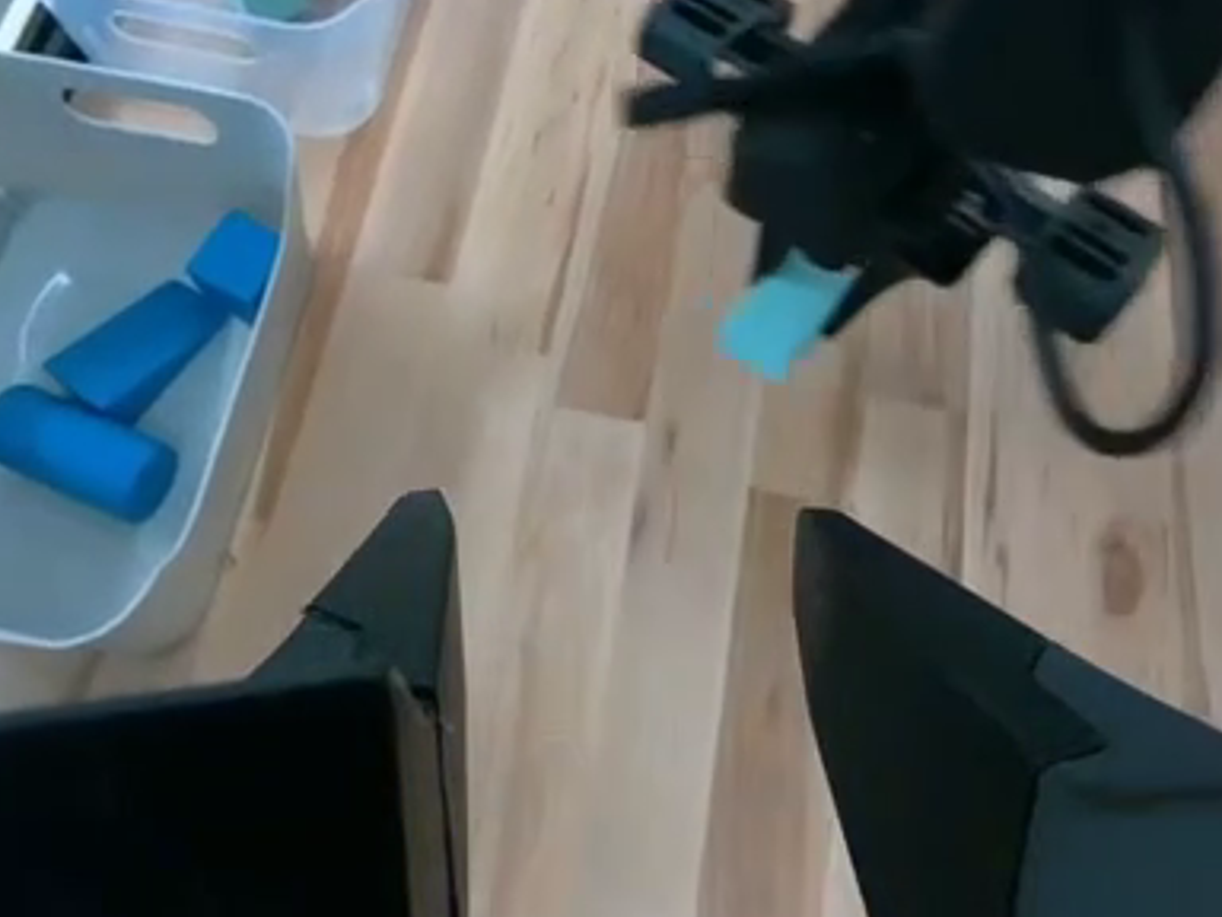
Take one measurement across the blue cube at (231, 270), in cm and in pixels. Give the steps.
Physical span ≈ 3.4 cm
Edge pixels: (217, 299), (257, 220)
Span in pixels = sqrt((257 - 217)^2 + (299 - 220)^2) = 89 px
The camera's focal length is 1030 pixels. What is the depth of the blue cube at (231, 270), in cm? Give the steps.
Distance = focal length * physical span / span in pixels = 1030 * 3.4 / 89 = 39.3 cm
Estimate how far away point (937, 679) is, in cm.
7.2
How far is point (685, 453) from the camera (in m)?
0.411
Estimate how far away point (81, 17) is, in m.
0.399
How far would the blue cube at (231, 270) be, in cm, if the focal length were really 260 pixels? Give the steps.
Distance = focal length * physical span / span in pixels = 260 * 3.4 / 89 = 9.9 cm
